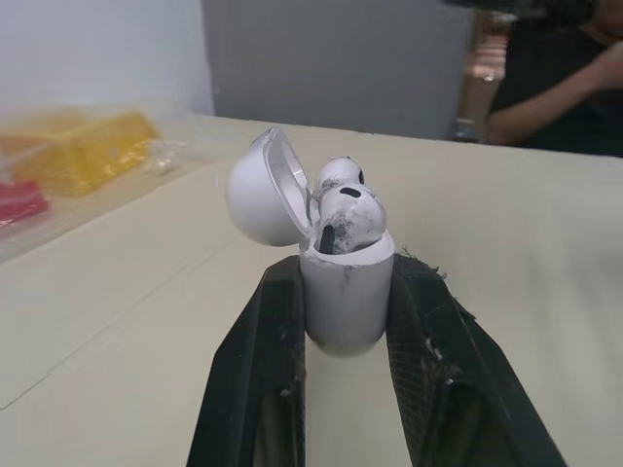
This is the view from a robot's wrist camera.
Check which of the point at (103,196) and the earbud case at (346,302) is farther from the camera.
The point at (103,196), it's more distant.

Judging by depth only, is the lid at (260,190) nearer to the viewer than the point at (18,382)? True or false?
true

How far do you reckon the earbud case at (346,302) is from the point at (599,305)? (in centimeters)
I get 26.4 cm.

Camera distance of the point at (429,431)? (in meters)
Looks like 0.064 m.

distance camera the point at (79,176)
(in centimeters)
Estimated at 42.5 cm.

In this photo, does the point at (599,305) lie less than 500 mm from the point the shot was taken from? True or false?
true

